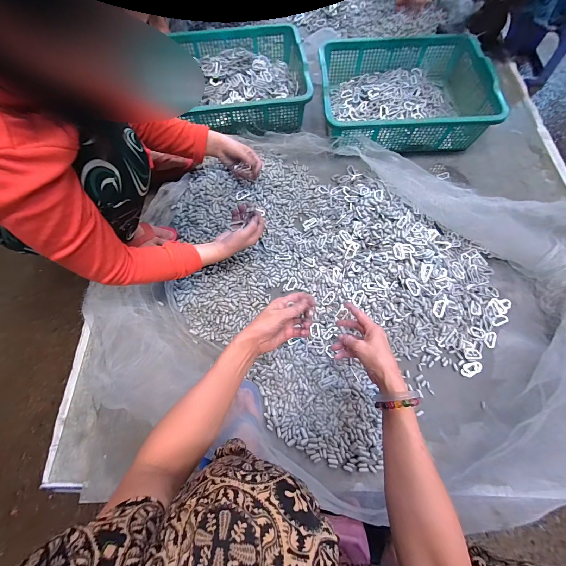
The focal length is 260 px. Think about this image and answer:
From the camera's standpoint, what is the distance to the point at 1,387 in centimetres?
71.6

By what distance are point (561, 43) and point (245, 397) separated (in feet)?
4.96

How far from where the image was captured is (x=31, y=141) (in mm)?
299

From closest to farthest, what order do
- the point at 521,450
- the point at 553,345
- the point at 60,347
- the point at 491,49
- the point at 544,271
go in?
the point at 521,450 → the point at 553,345 → the point at 544,271 → the point at 60,347 → the point at 491,49

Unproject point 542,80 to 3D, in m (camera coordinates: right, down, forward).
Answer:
(0.963, -0.749, 0.951)

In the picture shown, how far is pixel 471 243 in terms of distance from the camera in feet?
2.12

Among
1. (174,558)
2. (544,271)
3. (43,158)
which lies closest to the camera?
(174,558)

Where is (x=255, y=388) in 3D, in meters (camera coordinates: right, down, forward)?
(-0.058, 0.222, 0.542)

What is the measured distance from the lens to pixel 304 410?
1.729ft

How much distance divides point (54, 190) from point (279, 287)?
0.44 metres

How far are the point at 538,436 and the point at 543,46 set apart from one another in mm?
1429

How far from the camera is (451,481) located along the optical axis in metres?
0.47

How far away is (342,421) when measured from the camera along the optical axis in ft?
1.68

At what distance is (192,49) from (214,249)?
77.5cm

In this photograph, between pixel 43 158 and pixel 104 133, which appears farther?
pixel 104 133

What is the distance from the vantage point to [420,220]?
645mm

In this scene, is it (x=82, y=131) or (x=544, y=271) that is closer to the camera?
(x=82, y=131)

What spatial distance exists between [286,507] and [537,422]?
1.744 ft

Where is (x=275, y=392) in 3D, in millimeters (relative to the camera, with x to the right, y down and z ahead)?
(-15, 227, 533)

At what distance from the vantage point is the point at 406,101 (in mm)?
760

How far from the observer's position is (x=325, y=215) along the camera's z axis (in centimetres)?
68.8

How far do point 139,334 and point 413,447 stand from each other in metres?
0.54

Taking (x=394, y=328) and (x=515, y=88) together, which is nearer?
(x=394, y=328)
